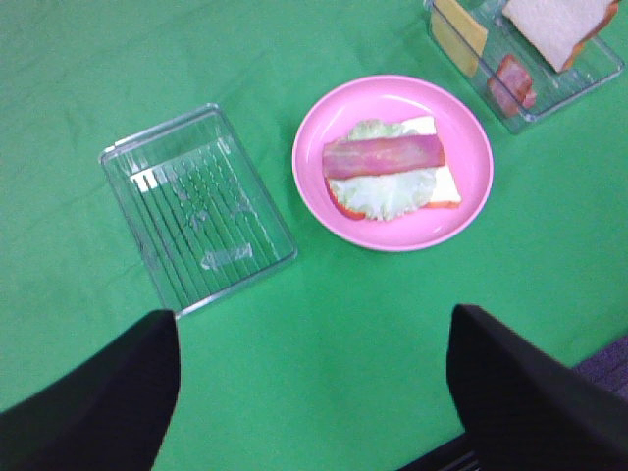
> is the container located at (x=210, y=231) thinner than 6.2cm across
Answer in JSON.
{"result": false}
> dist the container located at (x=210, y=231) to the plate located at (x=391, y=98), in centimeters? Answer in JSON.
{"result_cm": 25.3}
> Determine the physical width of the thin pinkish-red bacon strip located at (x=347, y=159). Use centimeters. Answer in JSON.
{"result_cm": 4.0}
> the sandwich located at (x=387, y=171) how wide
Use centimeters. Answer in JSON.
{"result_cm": 12.9}
